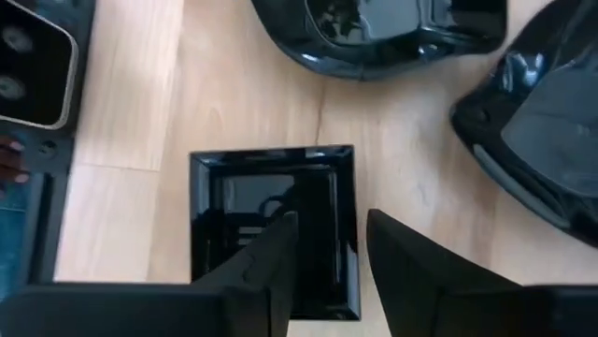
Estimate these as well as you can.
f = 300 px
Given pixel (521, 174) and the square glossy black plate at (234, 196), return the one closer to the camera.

Pixel (521, 174)

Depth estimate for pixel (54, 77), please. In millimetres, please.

129 mm

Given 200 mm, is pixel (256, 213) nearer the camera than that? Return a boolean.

True

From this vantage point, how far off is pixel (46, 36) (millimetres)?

125 mm

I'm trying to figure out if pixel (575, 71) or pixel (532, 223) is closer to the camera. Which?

Pixel (575, 71)

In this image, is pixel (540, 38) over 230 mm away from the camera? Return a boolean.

False

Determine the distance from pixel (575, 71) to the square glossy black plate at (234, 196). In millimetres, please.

122 mm

